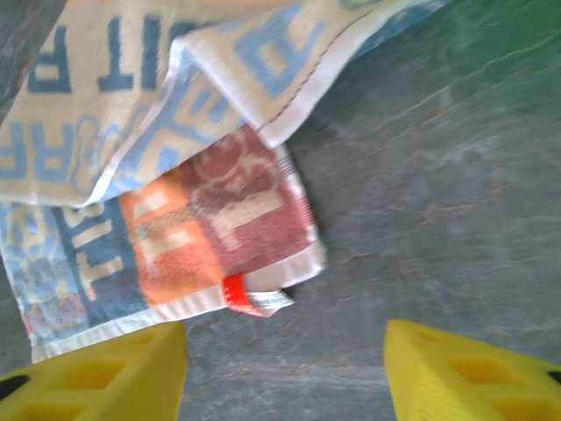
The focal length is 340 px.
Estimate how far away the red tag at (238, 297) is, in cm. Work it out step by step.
Actual size ≈ 2.4 cm
Endpoints: (228, 277), (247, 313)
Size in pixels = √((247 - 228)² + (313 - 277)²) = 41 px
Depth = focal length · actual size / size in pixels = 340 · 2.4 / 41 = 19.9 cm
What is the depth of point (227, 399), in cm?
21.5
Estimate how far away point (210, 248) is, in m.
0.210
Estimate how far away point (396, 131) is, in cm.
17.6
